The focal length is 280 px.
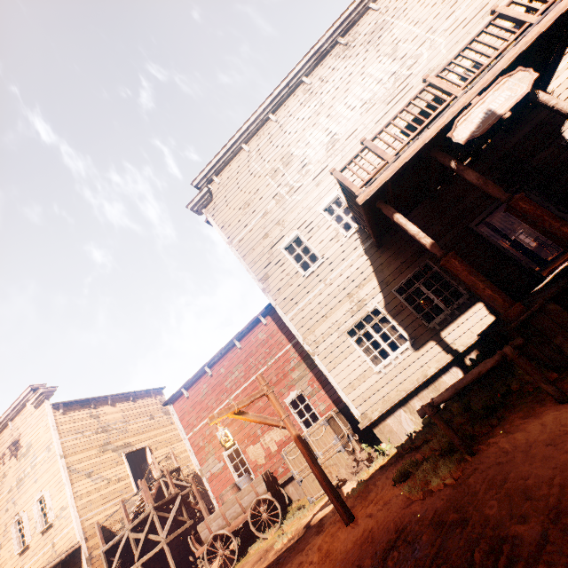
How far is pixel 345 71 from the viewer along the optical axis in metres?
11.3

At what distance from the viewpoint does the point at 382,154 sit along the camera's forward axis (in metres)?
6.55

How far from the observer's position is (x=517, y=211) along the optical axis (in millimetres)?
5582

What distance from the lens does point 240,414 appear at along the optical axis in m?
6.17

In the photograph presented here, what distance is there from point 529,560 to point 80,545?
18177 millimetres

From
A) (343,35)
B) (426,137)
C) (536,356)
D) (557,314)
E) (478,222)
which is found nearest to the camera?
(557,314)

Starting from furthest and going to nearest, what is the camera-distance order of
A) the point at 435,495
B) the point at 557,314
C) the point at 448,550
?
the point at 557,314 → the point at 435,495 → the point at 448,550

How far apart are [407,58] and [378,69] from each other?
1016 millimetres

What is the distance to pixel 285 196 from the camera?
11.2m

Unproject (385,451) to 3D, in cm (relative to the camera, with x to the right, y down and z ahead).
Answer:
(279, 460, 780)

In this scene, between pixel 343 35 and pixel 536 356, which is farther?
pixel 343 35

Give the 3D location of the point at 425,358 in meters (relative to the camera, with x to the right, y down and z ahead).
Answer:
(4.03, 2.11, 8.09)

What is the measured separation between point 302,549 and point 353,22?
686 inches

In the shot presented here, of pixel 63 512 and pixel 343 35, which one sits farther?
pixel 63 512

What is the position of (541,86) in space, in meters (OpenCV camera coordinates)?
(7.00, -5.36, 7.71)

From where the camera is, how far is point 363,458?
812 centimetres

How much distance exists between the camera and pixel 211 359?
14.2 m

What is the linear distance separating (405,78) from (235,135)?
695 centimetres

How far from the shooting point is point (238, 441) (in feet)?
42.6

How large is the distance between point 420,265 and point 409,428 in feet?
15.4

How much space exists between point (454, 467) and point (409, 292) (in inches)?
206

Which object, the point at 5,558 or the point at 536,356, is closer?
the point at 536,356

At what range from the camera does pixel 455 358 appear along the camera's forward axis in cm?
790
